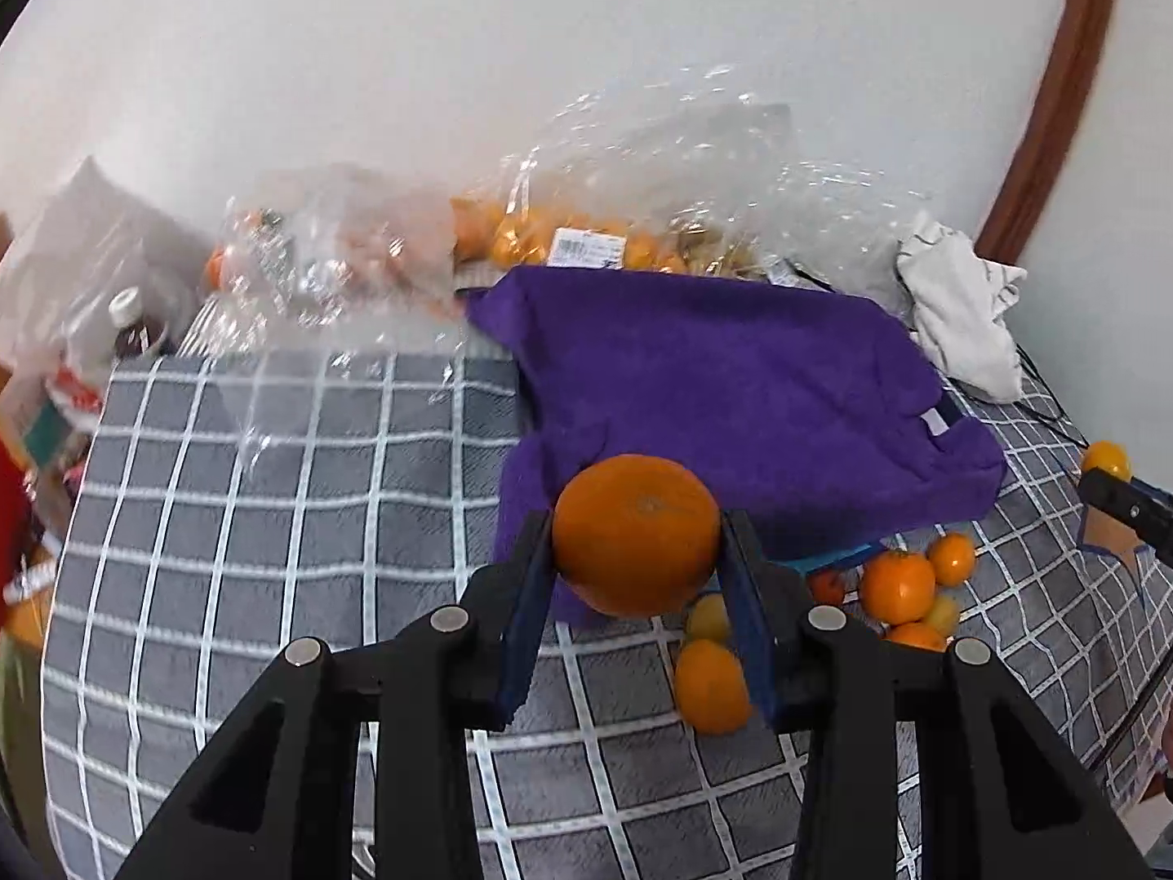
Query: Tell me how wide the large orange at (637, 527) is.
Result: Approx. 0.037 m
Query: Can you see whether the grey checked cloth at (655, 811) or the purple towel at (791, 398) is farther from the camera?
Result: The purple towel
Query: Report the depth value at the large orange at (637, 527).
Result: Approx. 0.105 m
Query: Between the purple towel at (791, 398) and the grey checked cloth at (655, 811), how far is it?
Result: Approx. 0.278 m
